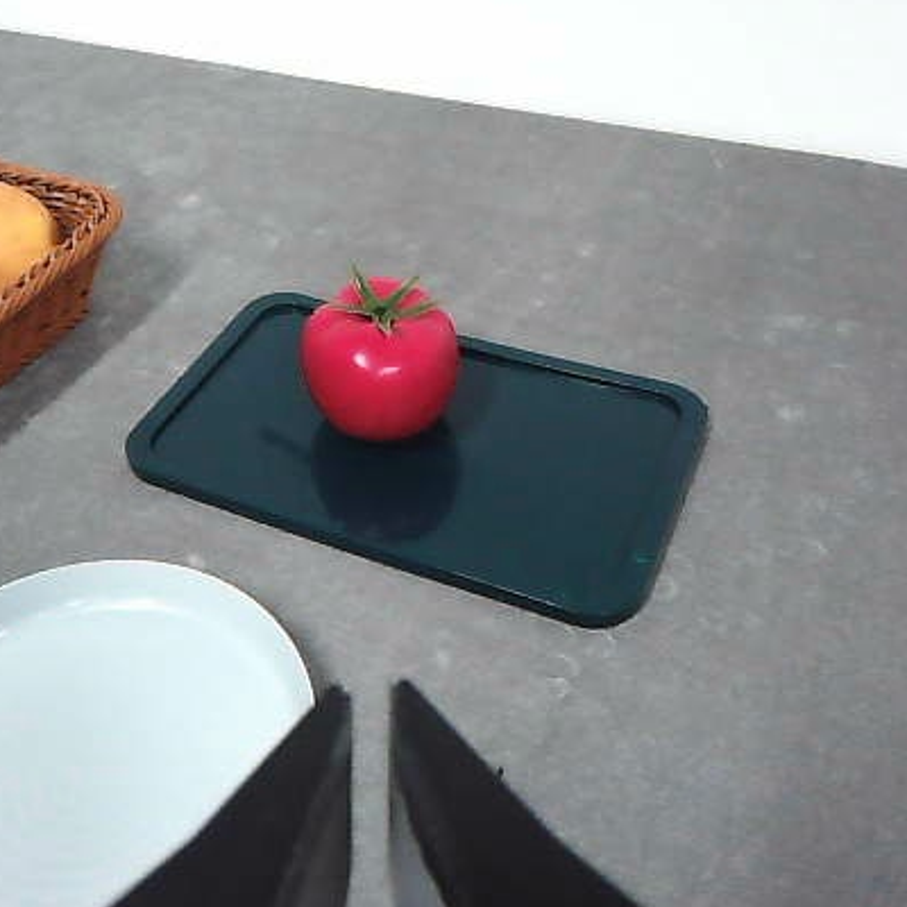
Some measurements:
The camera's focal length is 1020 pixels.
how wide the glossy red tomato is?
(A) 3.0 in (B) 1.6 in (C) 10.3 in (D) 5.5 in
(A)
